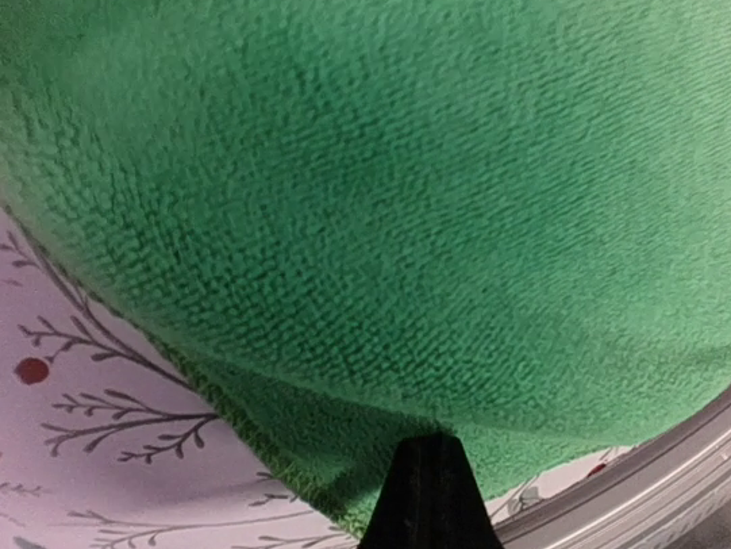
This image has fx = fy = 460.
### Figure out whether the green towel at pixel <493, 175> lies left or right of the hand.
right

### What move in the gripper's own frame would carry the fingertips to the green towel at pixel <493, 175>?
right by 1.0 cm, then up by 6.3 cm, then forward by 0.7 cm

